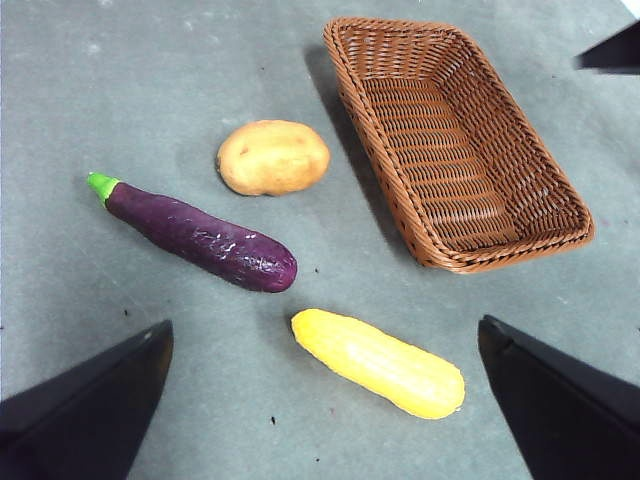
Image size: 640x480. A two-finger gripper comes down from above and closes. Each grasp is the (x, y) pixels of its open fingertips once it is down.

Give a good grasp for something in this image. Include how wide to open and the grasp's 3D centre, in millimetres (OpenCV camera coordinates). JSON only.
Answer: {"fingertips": [[165, 285], [219, 209]], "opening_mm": 79, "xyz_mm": [-102, 3, 348]}

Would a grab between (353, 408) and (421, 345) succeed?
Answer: Yes

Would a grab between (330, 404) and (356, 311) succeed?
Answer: Yes

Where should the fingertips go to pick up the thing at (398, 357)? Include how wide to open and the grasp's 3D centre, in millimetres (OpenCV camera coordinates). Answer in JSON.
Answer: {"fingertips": [[363, 423], [372, 317]], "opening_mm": 81, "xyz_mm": [30, 94, 338]}

